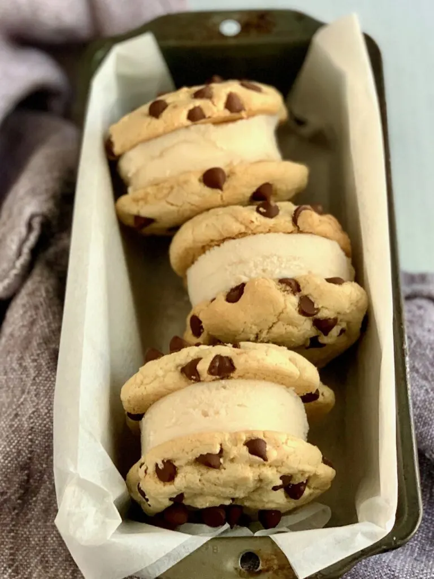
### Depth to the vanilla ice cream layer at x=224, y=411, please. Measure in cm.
37.7 cm.

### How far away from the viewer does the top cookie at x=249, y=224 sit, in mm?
421 mm.

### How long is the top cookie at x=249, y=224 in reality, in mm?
68 mm.

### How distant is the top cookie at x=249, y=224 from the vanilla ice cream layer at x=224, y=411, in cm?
8.5 cm.

